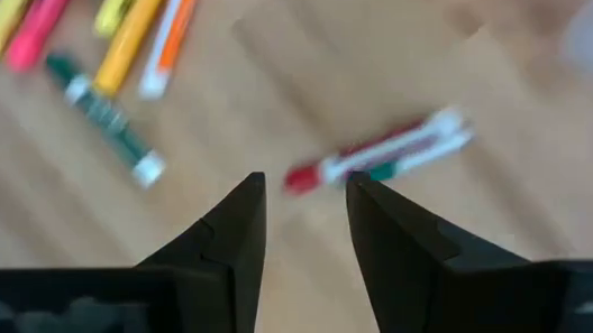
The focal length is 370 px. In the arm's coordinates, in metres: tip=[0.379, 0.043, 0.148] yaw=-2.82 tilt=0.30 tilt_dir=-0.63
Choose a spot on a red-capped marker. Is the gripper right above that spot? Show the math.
Red-capped marker: at (382, 154)
Spot straight below the gripper: (333, 132)
Offset right in the image: about 0.034 m
Offset up in the image: about -0.015 m
Image right, in the arm's axes = (cos(yaw), sin(yaw)) = (cos(-2.82), sin(-2.82)) = (-0.949, -0.316)
Image up, in the arm's axes = (-sin(yaw), cos(yaw)) = (0.316, -0.949)
Move = offset right * image right + offset up * image up = 0.034 * (-0.949, -0.316) + (-0.015) * (0.316, -0.949) = (-0.037, 0.003) m
Goal = tip + move = (0.379, 0.043) + (-0.037, 0.003) = (0.342, 0.046) m
Distance to move = sqrt((-0.037)^2 + 0.003^2) = 0.037 m
Lined up (within 0.02 m)? 0.037 >= 0.02, so no
